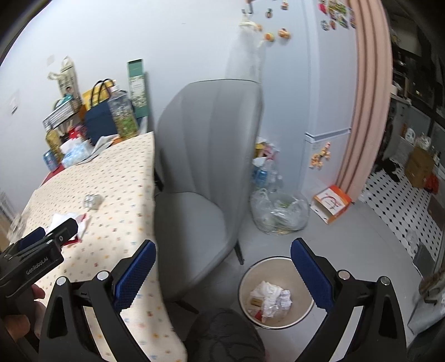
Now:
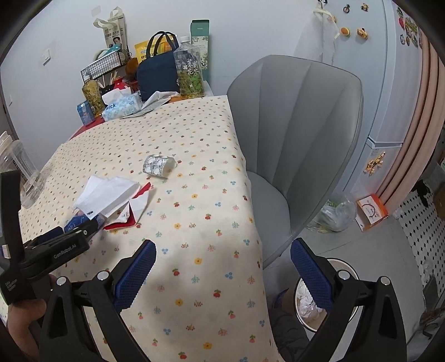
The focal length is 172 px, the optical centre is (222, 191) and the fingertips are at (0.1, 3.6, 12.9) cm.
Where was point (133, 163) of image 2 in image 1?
[81, 201]
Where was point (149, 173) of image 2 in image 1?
[87, 207]
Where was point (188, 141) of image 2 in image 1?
[115, 179]
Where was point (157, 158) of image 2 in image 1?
[90, 196]
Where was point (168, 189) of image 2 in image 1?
[98, 216]
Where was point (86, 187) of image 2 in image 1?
[52, 221]
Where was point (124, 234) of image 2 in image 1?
[74, 248]
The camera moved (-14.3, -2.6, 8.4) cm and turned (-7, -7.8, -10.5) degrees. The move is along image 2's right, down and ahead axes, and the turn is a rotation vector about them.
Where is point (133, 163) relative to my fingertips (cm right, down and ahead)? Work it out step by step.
Same point in image 1: (81, 201)
Lens distortion: too large to triangulate
Depth ≈ 28.8 cm
Right of the camera ≈ -16.6 cm
Down from the camera ≈ -5.1 cm
From the fingertips = (right, down, depth) - fingertips = (-16.6, -5.1, 28.8) - (0.1, 3.6, 12.9) = (-16.7, -8.7, 15.9) cm
Is that point where the fingertips would close? no
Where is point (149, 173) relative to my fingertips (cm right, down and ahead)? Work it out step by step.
Same point in image 1: (87, 207)
Lens distortion: too large to triangulate
Depth ≈ 24.3 cm
Right of the camera ≈ -11.0 cm
Down from the camera ≈ -2.7 cm
From the fingertips = (right, down, depth) - fingertips = (-11.0, -2.7, 24.3) - (0.1, 3.6, 12.9) = (-11.1, -6.3, 11.4) cm
Is that point where the fingertips would close? no
